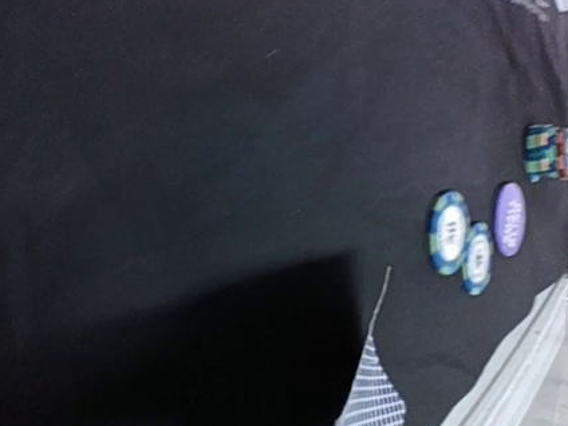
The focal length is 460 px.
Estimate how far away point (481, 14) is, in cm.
24.1
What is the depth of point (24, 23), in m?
0.070
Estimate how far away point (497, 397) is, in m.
0.294
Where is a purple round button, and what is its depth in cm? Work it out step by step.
Pixel: (509, 216)
Endpoints: (509, 182), (509, 256)
Size in pixels = 256 − 182 = 74 px
True size ≈ 4.8 cm
Distance from the camera = focal length × true size ÷ size in pixels = 460 × 4.8 ÷ 74 = 29.8 cm
